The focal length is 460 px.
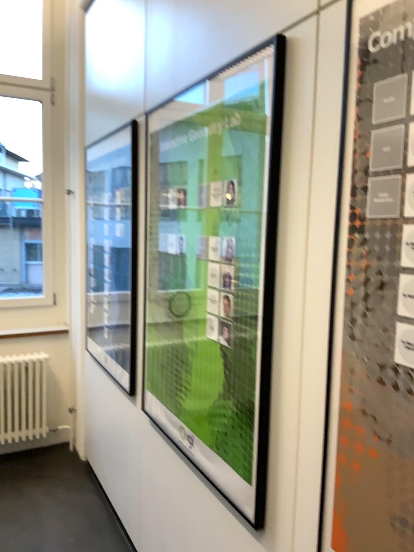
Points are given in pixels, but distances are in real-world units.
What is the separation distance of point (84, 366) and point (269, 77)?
2.40 m

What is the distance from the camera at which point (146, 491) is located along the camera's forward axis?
2086mm

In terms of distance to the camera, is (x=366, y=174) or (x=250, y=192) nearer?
(x=366, y=174)

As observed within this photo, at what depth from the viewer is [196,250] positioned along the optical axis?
1542 millimetres

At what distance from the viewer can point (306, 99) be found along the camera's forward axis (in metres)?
1.09

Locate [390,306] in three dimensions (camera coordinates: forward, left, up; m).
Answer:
(0.85, -0.34, -0.07)

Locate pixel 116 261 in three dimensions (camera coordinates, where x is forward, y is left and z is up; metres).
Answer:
(2.36, 0.46, 0.05)

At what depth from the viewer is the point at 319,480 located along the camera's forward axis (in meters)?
1.04

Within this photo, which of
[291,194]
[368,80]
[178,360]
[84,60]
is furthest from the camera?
[84,60]

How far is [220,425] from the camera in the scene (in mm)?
1423

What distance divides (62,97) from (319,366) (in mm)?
2977

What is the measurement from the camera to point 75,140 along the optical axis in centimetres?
284

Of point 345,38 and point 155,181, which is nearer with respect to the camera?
point 345,38

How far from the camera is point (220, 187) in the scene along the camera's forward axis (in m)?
1.40

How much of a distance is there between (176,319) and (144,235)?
1.35ft

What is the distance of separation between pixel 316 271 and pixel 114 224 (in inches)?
60.1

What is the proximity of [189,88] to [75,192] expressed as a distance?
4.52 feet

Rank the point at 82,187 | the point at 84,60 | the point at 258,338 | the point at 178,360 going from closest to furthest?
1. the point at 258,338
2. the point at 178,360
3. the point at 82,187
4. the point at 84,60

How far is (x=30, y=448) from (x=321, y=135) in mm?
3189

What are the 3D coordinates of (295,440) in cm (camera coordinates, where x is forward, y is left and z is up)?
(114, -22, -42)

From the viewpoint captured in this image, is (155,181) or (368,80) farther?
(155,181)

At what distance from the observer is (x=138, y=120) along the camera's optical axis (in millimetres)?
2027

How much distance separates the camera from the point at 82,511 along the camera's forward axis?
2.63 metres
